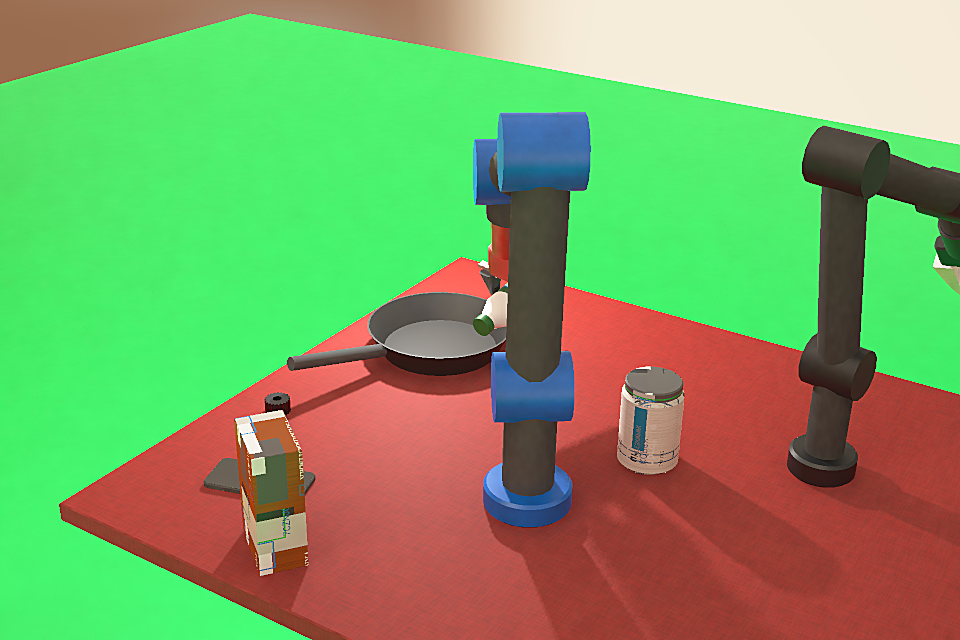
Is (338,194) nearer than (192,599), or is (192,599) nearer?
(192,599)

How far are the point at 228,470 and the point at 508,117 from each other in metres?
0.662

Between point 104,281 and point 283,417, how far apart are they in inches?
117.23

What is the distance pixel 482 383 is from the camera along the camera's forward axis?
1996mm

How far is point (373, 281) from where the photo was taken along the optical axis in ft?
14.360

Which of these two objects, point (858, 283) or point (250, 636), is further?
point (250, 636)

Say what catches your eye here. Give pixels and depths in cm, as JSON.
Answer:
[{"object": "jar", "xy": [650, 420], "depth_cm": 172.6}, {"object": "pan", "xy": [421, 336], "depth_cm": 212.6}]

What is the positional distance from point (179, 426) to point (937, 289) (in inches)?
102.79

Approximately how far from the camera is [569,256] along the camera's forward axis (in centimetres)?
459.3

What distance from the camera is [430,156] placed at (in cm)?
553.1

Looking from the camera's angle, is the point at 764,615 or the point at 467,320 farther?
the point at 467,320

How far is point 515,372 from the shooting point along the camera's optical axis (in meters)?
1.583

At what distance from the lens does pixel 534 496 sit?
1.661 meters

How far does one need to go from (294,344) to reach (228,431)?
2.110 m

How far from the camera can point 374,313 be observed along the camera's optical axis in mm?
2111

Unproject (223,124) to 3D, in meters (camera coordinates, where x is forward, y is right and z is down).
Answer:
(5.881, -1.194, -0.910)

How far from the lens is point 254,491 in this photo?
1503 millimetres

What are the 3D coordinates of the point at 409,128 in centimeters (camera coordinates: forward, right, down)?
(587.1, -32.8, -89.0)
